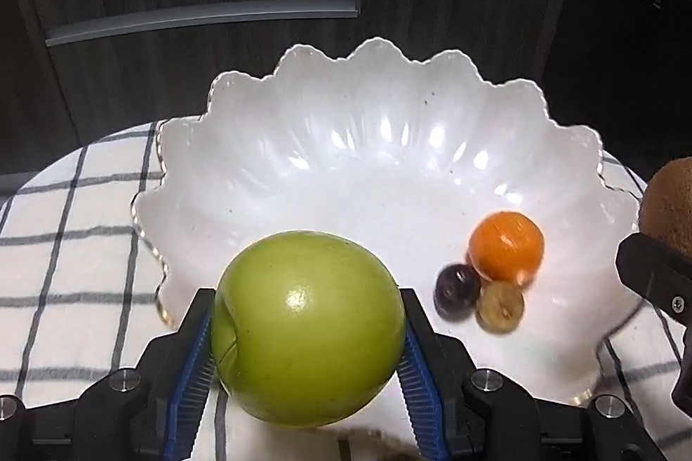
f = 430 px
Vertical direction in the photo, the green apple to the scalloped white bowl at pixel column 385, row 151: up.
the green apple is the destination; in depth from the camera, the scalloped white bowl at pixel column 385, row 151 goes closer
